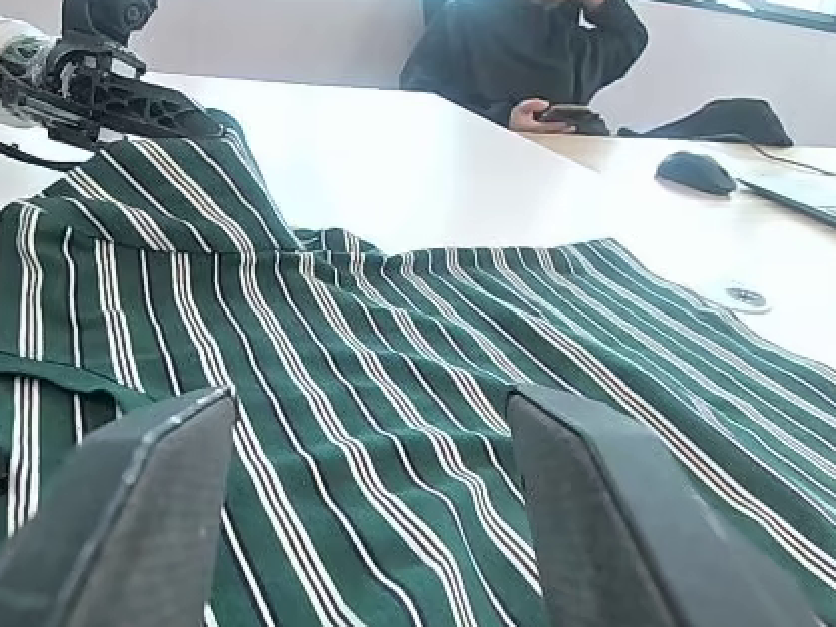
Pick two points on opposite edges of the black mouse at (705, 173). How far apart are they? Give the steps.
True size ~ 8.9 cm
Opposite edges: (665, 160), (737, 185)
Size in the image = sqrt((737 - 665)**2 + (185 - 160)**2) = 76 px
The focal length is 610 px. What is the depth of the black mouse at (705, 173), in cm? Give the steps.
Depth = focal length * true size / size in the image = 610 * 8.9 / 76 = 71.4 cm
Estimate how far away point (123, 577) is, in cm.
6.4
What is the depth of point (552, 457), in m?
0.08
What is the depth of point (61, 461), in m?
0.23
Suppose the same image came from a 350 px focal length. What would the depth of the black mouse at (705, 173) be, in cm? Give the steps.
Depth = focal length * true size / size in the image = 350 * 8.9 / 76 = 41.0 cm
